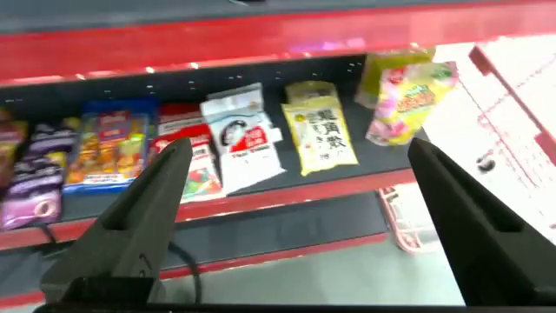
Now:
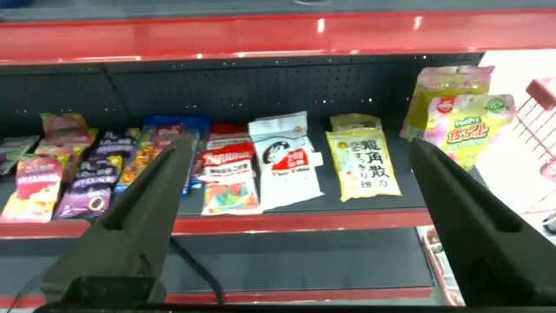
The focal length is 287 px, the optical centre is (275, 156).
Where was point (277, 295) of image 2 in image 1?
[249, 259]
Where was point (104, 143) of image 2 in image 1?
[38, 138]
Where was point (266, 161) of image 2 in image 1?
[224, 143]
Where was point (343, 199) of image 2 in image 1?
[304, 173]
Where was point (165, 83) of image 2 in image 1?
hidden
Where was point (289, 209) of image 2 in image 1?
[252, 189]
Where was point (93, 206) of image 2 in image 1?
[41, 212]
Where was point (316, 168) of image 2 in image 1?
[275, 144]
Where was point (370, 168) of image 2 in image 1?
[327, 139]
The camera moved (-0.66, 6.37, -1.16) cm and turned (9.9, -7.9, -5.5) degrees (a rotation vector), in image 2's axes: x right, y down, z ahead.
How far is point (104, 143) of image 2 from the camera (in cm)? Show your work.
Match in image 1: (38, 138)
Lens distortion: small
Corrected for the turn = (38, 138) rotated by (-9.9, 7.9, 5.5) degrees = (99, 168)
Parallax in y = 168 − 143 = 25 px
Pixels from centre = 168 − 156 = 12 px
Depth = (focal length × move down − pixels from centre × move ahead) / parallax = (287 × 6.37 − 12 × (-1.16)) / 25 = (1828.19 − (-13.92)) / 25 = 1842.11 / 25 = 73.7 cm
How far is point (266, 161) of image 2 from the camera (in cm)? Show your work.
Match in image 1: (224, 143)
Lens distortion: small
Corrected for the turn = (224, 143) rotated by (-9.9, 7.9, 5.5) degrees = (263, 190)
Parallax in y = 190 − 161 = 29 px
Pixels from centre = 190 − 156 = 34 px
Depth = (focal length × move down − pixels from centre × move ahead) / parallax = (287 × 6.37 − 34 × (-1.16)) / 29 = (1828.19 − (-39.44)) / 29 = 1867.63 / 29 = 64.4 cm
